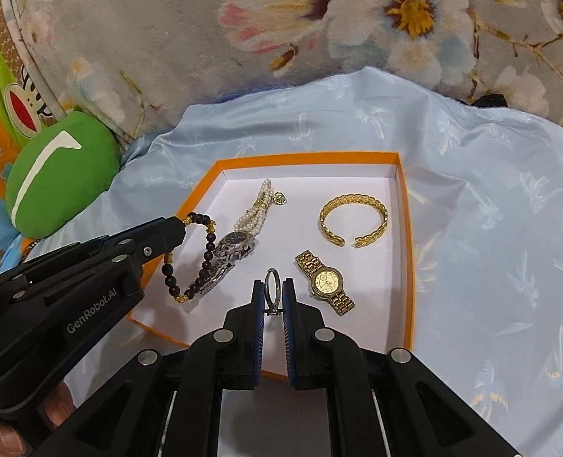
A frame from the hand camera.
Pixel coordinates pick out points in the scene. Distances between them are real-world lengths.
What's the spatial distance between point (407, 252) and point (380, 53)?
About 280 millimetres.
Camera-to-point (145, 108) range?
About 396 millimetres.
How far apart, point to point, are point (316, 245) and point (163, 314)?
About 145 millimetres.
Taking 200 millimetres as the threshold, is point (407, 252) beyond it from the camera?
No.
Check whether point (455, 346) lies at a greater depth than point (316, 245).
No.
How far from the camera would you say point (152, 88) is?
About 355 millimetres.
